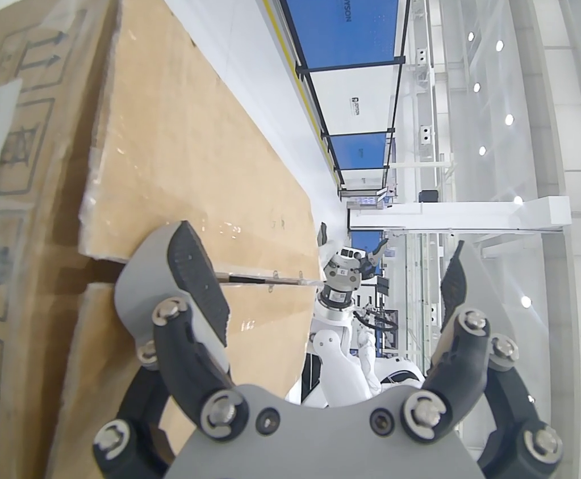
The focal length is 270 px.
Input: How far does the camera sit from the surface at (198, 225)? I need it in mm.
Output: 136 millimeters
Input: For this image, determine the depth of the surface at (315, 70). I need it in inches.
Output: 112.8 inches
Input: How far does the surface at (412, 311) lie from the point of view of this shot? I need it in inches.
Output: 260.1 inches
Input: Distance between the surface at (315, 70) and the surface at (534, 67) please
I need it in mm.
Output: 4316 millimeters
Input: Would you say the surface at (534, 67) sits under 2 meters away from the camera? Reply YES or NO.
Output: NO
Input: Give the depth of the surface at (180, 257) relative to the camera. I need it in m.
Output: 0.097 meters
